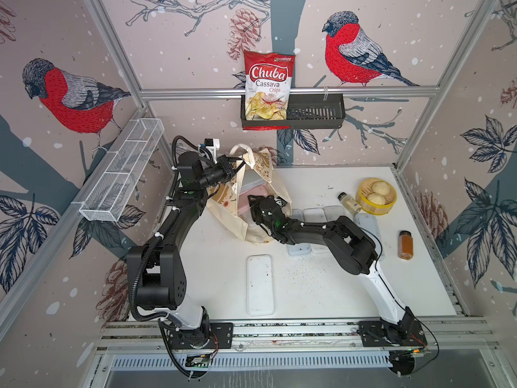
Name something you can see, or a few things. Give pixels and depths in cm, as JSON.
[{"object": "cream canvas tote bag", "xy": [223, 198], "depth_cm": 88.1}, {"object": "white pencil case in bag", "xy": [259, 267], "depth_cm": 86.8}, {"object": "white wire mesh shelf", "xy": [137, 149], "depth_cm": 87.1}, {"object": "glass spice jar black lid", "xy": [348, 202], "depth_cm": 104.1}]
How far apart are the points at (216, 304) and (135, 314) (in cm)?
45.0
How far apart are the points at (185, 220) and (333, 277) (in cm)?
58.3
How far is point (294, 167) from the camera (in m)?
1.276
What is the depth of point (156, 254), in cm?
47.7
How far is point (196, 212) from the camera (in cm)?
62.2
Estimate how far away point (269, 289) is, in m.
0.817
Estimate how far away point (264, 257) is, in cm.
89.5
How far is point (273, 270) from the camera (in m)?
0.885
